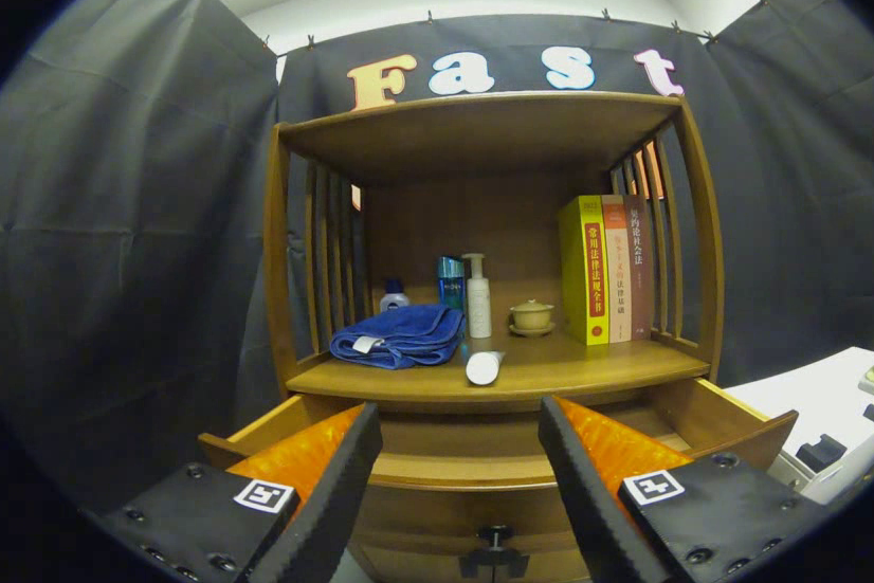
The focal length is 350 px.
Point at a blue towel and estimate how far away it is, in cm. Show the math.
Position in the image: (418, 330)
Edges: (329, 345), (461, 330)
Span in pixels = √((461 − 329)² + (345 − 330)²) = 133 px
True span ≈ 21.4 cm
Distance from the camera = focal length × true span / span in pixels = 350 × 21.4 / 133 = 56.3 cm
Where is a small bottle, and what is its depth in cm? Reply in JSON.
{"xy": [394, 293], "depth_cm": 75.1}
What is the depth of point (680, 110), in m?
0.384
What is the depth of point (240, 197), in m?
0.981
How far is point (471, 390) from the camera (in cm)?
38.2
